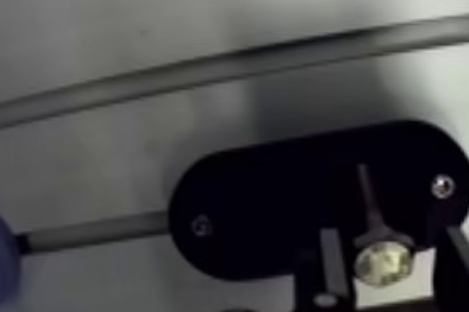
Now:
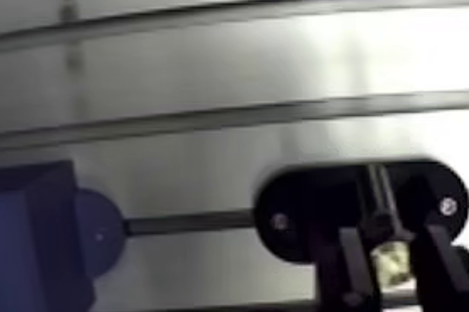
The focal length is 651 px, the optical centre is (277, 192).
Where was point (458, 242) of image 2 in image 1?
out of view
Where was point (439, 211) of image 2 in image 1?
[433, 195]
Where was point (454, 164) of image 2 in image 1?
[449, 124]
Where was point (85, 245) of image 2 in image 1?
out of view
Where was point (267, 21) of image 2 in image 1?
out of view
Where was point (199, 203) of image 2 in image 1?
[102, 206]
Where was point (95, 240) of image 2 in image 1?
out of view
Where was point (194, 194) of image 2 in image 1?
[94, 196]
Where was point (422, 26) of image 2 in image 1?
out of view
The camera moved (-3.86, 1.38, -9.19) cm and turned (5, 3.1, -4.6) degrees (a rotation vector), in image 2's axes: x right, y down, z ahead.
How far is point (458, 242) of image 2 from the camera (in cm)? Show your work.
In image 1: out of view, so can't triangulate
Depth ≈ 32.2 cm
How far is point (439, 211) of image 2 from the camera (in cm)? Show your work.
In image 1: (433, 195)
Lens distortion: small
Without the rotation = (433, 195) rotated by (-5, -3.1, 4.6) degrees = (394, 263)
Shift in y = 263 − 211 = 52 px
Pixels from centre = 263 − 192 = 71 px
Depth = (focal length × move down − pixels from centre × move ahead) / shift = (651 × 1.38 − 71 × (-9.19)) / 52 = (898.38 − (-652.49)) / 52 = 1550.87 / 52 = 29.8 cm
